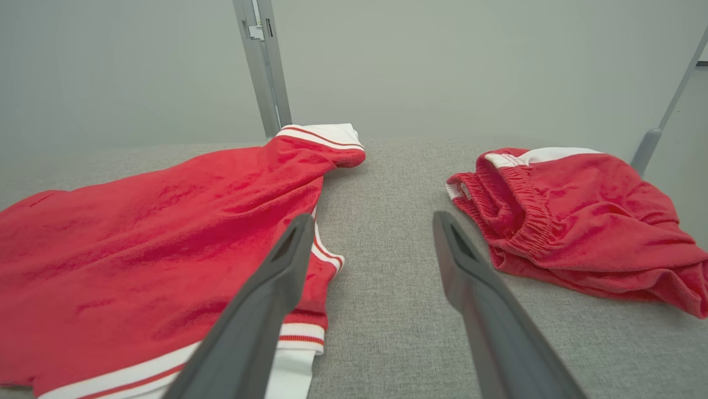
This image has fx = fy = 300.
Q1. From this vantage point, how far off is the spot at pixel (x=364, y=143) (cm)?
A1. ~42.0 cm

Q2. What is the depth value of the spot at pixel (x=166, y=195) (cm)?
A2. ~28.9 cm

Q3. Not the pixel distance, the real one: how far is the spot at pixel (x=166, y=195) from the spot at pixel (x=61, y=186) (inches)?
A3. ~7.3 in

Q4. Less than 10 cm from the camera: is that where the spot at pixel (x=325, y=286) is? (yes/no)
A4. no

